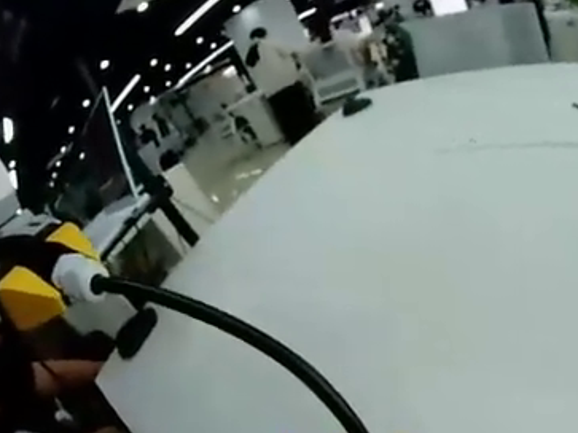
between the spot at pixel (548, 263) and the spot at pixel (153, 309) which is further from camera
The spot at pixel (153, 309)
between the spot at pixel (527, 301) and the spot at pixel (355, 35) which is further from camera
The spot at pixel (355, 35)
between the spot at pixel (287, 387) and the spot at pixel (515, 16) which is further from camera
The spot at pixel (515, 16)
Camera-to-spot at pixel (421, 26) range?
Roughly 974 mm
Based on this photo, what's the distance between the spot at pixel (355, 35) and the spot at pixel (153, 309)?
Roughly 3086 mm
